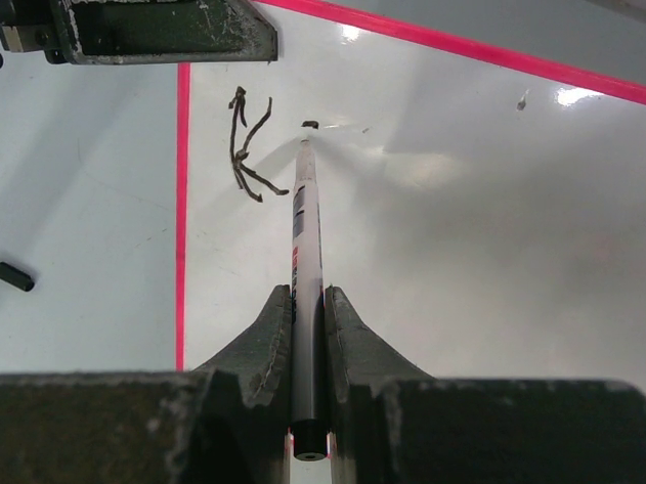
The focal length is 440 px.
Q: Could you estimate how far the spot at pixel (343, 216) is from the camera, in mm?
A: 214 mm.
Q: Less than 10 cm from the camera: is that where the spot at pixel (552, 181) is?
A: No.
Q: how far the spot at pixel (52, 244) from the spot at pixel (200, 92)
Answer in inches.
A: 11.2 in.
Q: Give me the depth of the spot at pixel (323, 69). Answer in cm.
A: 18.1 cm.
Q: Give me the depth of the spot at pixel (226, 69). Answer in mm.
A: 190 mm.
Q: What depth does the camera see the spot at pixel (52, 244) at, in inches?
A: 15.6 in.
